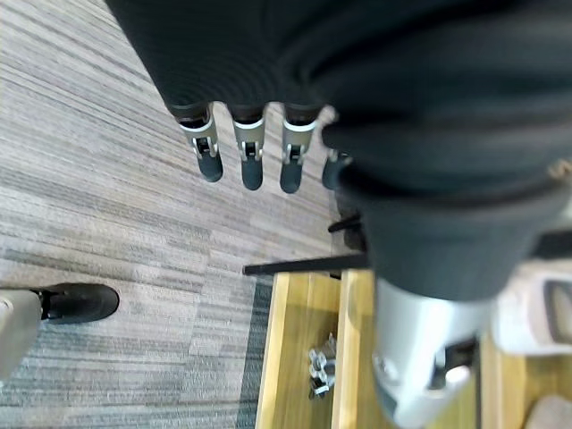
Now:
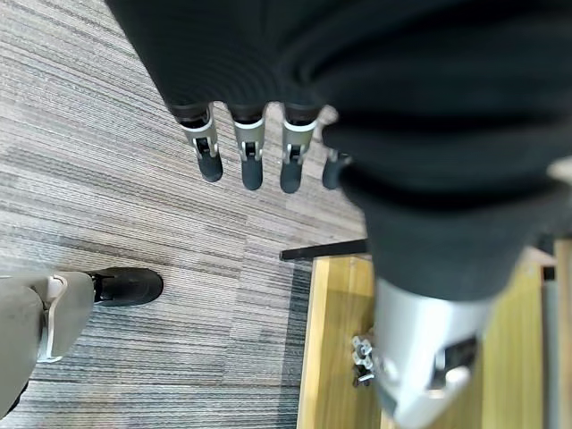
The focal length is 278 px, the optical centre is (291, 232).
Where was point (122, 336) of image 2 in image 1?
[72, 356]
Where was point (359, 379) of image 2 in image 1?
[315, 391]
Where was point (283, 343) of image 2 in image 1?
[244, 357]
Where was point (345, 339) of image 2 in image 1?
[302, 352]
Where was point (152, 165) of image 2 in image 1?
[113, 177]
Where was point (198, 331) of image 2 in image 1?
[156, 348]
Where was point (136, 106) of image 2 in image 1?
[98, 118]
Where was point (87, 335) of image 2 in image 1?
[31, 356]
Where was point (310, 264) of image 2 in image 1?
[271, 278]
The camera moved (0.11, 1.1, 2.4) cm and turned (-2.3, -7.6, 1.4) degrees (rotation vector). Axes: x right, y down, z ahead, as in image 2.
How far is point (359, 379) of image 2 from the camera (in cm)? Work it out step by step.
Same point in image 1: (315, 391)
Lens distortion: small
Corrected for the turn = (315, 391) rotated by (2.3, 7.6, -1.4) degrees = (356, 379)
Disparity in x = 356 − 359 = -3 px, too small to triangulate
Estimated depth ≈ 53.7 cm
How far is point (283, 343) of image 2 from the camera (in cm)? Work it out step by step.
Same point in image 1: (244, 357)
Lens distortion: small
Corrected for the turn = (244, 357) rotated by (2.3, 7.6, -1.4) degrees = (285, 343)
Disparity in x = 285 − 283 = 2 px, too small to triangulate
Estimated depth ≈ 60.8 cm
